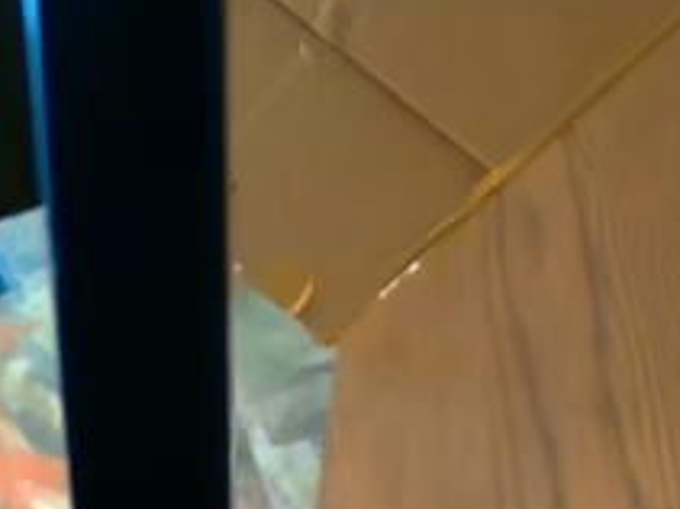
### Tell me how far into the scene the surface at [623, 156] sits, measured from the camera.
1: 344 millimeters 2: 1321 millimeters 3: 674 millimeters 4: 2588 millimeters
3

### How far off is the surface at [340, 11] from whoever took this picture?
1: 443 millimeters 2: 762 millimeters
2

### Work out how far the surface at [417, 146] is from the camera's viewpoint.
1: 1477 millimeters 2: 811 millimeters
2

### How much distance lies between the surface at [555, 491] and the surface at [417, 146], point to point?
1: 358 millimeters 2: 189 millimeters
1

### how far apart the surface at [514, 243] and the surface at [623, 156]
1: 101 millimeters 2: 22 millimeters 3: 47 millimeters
1

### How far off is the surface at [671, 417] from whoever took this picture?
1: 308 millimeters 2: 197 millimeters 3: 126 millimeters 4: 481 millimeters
4

